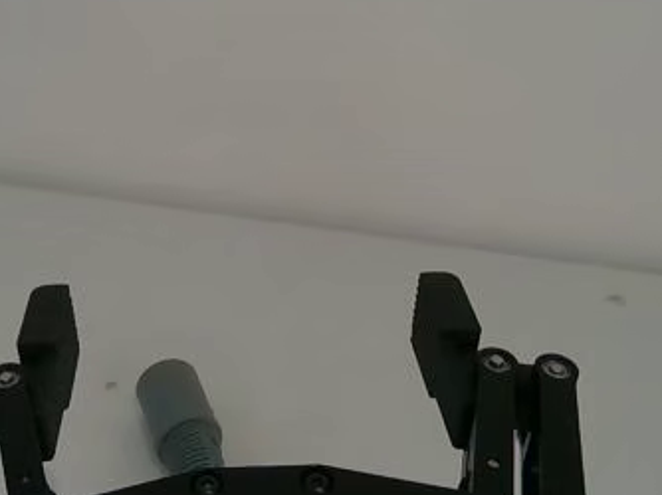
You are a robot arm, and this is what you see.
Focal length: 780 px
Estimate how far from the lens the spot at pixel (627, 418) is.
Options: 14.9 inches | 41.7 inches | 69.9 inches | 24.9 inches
14.9 inches
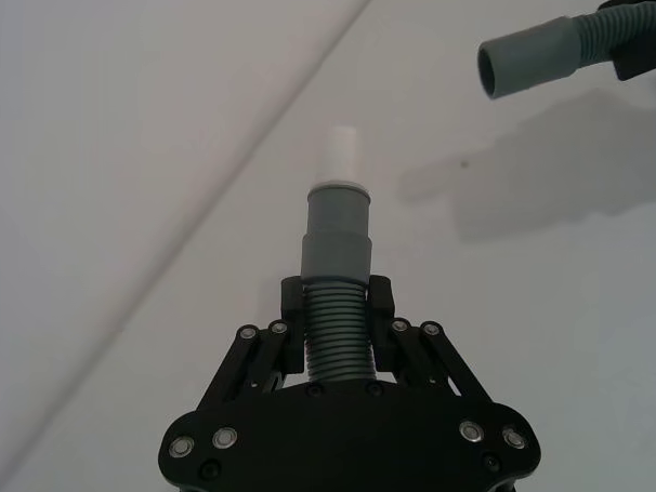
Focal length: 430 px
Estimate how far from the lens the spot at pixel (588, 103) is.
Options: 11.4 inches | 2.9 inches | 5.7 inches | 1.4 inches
11.4 inches
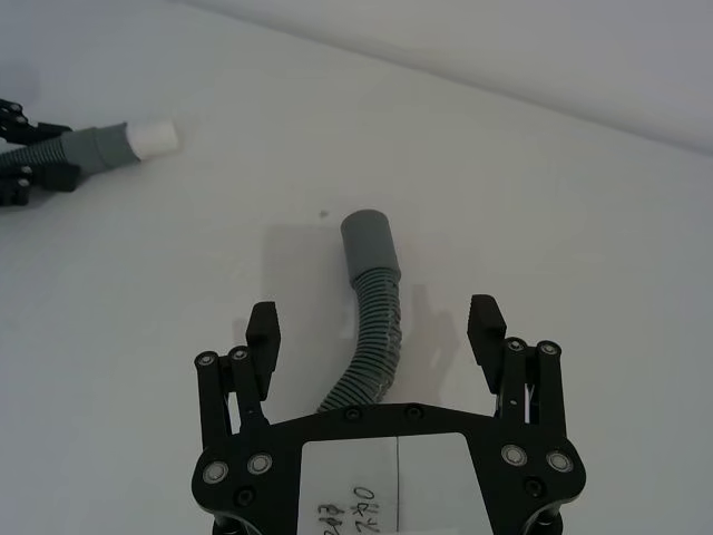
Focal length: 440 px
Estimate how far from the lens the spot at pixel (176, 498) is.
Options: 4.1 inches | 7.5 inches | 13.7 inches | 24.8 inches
7.5 inches
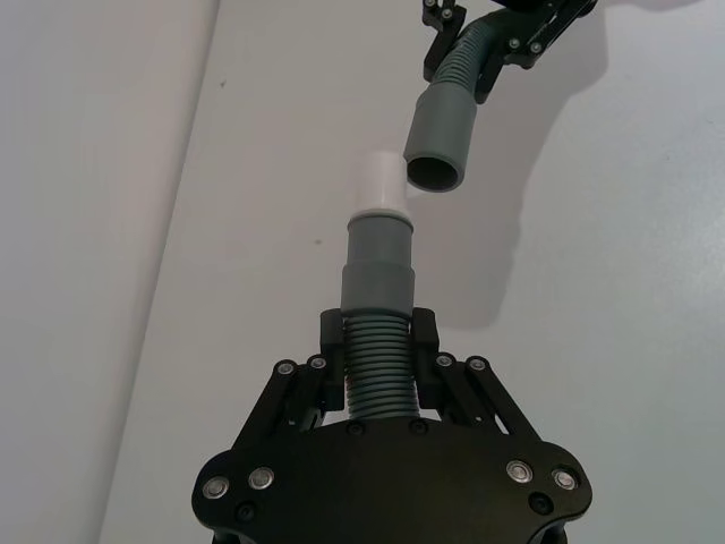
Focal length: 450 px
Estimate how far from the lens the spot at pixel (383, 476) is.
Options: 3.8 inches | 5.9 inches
3.8 inches
